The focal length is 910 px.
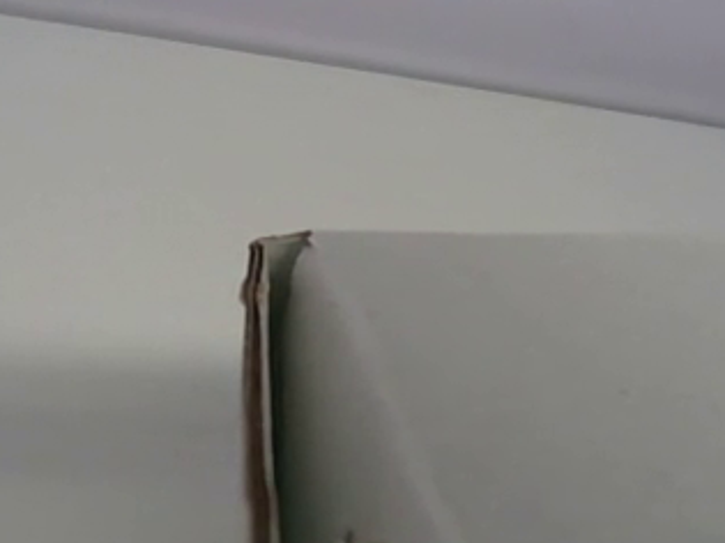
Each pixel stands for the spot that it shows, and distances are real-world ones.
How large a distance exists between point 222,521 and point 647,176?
1.219ft

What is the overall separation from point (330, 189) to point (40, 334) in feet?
0.57

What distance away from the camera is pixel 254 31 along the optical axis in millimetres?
548

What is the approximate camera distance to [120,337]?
0.34m

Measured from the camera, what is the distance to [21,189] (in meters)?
0.38

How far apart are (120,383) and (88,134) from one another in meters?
0.15

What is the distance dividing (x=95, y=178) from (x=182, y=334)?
0.10m

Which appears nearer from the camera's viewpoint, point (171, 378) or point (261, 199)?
point (171, 378)

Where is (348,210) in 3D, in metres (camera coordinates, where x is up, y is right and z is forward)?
(0.029, -0.007, 0.444)

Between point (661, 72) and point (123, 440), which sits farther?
point (661, 72)

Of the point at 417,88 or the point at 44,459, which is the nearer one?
the point at 44,459

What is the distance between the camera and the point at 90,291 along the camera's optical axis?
35.0cm

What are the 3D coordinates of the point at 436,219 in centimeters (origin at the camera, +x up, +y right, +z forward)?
(2.5, 3.5, 45.8)

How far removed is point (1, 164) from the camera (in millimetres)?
391

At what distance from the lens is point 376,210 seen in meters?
0.45

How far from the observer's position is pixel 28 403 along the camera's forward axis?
0.30 m

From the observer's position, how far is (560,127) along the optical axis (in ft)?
1.88

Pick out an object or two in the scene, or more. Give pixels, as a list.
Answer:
- paper box (652,419)
